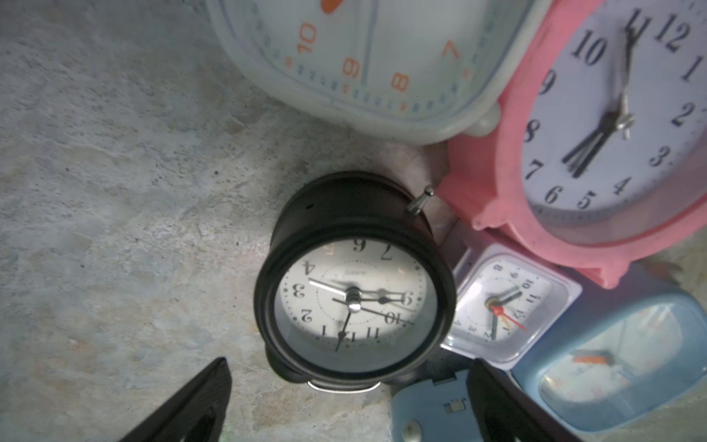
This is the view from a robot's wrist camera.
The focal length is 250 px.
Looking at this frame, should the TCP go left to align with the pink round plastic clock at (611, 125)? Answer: No.
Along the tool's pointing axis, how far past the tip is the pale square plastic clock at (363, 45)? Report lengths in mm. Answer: About 35 millimetres.
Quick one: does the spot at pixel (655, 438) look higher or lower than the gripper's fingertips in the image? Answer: Lower.
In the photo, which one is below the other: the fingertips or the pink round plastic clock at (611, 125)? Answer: The fingertips.
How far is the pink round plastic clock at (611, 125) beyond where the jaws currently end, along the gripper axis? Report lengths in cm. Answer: About 4.1 centimetres.
